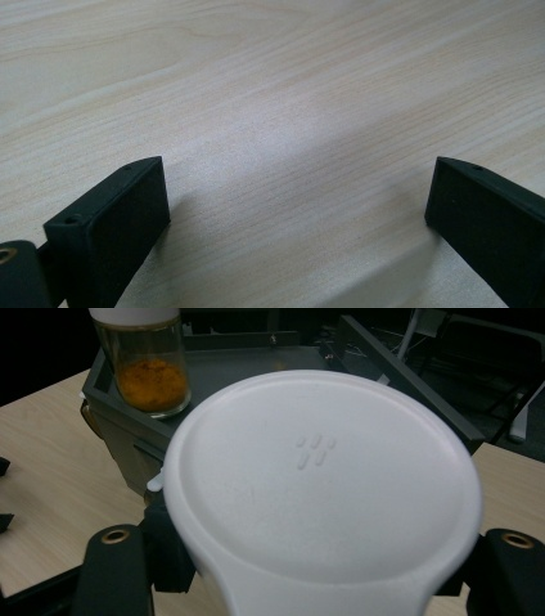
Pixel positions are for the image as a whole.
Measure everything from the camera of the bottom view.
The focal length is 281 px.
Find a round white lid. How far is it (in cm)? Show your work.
Pixel: (321, 494)
Edges: (164, 493), (481, 493)
Size in the image = 481 − 164 = 317 px
Actual size ≈ 8.0 cm
Depth = focal length × actual size / size in the image = 281 × 8.0 / 317 = 7.1 cm
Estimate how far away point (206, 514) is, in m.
0.067
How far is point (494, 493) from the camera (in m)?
0.368
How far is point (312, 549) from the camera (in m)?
0.062
